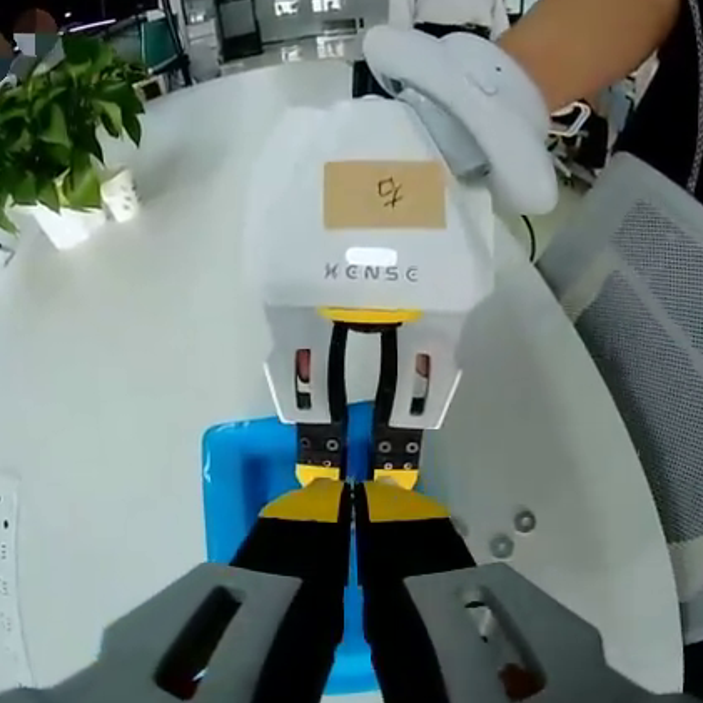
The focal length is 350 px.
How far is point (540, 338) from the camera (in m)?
0.282
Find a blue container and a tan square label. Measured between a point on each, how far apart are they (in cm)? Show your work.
Blue container: pixel (249, 456), depth ≈ 22.4 cm
Tan square label: pixel (368, 192), depth ≈ 6.8 cm
Gap in the image plane ≈ 14.0 cm
Depth gap = 22.4 − 6.8 = 15.6 cm
Total distance = √(gap in the image plane² + depth gap²) = √(14.0² + 15.6²) = 21.0 cm
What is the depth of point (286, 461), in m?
0.228
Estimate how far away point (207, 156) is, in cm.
57.5
